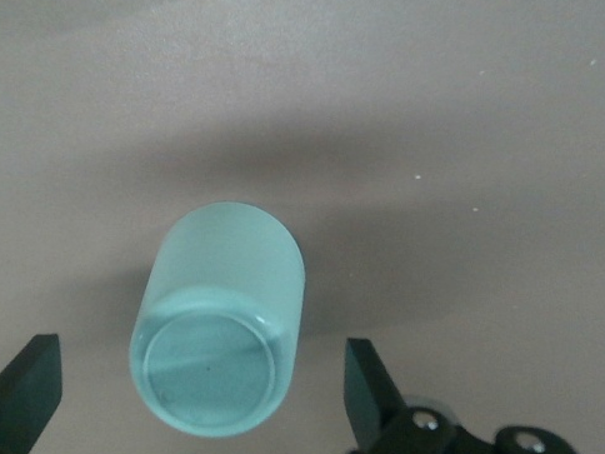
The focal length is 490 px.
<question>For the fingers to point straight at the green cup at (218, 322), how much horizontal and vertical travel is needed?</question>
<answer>Right: 0.4 cm, up: 1.3 cm.</answer>
